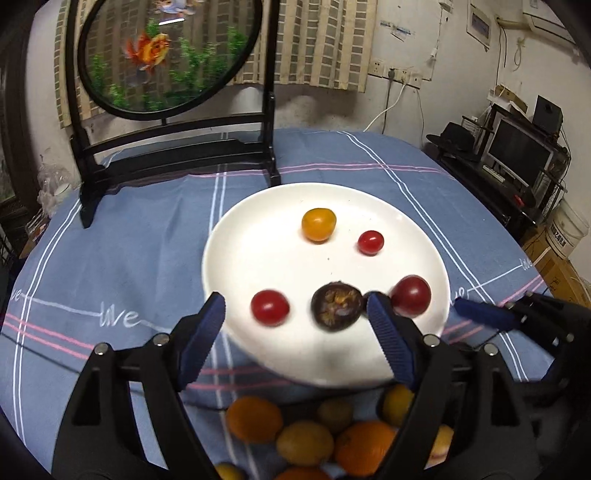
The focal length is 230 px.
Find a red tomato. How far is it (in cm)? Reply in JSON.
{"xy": [269, 307], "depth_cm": 16.9}
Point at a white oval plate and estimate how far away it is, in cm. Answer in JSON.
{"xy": [257, 249], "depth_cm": 24.6}
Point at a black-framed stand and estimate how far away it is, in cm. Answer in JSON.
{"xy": [231, 148], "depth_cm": 34.9}
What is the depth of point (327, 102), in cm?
90.7
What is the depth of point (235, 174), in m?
0.378
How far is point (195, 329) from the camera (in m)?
0.080
